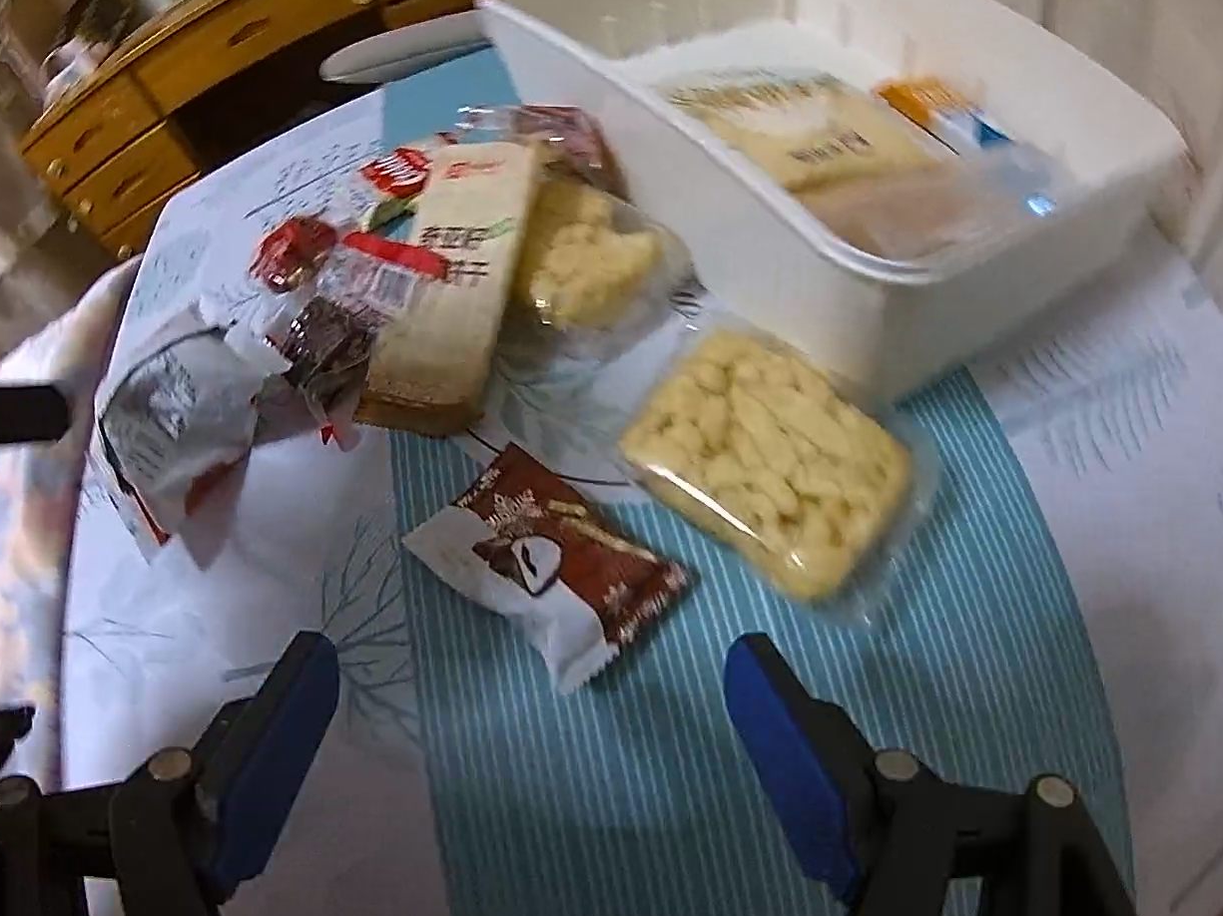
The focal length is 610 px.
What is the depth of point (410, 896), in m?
0.16
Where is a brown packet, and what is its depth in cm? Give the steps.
Pixel: (520, 543)
Opposite edges: (498, 613), (595, 511)
Apparent span = √((595 - 498)² + (613 - 511)²) = 141 px
Physical span ≈ 4.5 cm
Distance from the camera = focal length × physical span / apparent span = 610 × 4.5 / 141 = 19.5 cm
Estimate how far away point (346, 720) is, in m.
0.20
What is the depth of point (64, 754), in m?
0.22
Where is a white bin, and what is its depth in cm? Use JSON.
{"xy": [598, 24], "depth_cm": 31.5}
